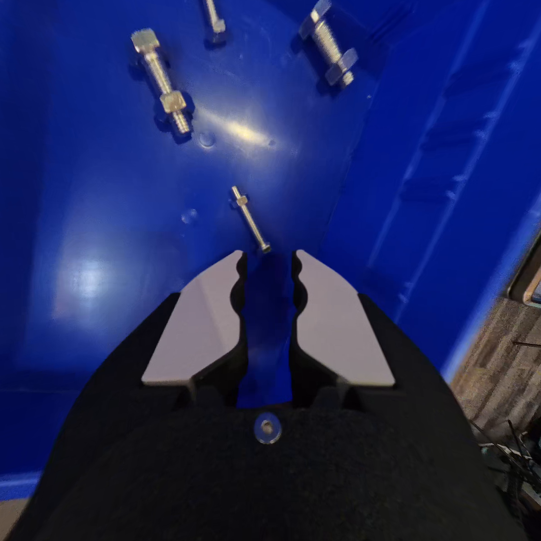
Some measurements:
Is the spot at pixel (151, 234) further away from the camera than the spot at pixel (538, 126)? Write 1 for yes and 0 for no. 1
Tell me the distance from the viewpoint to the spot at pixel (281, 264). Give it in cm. 16.5 cm
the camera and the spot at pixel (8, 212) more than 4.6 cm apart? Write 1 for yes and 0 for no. 1
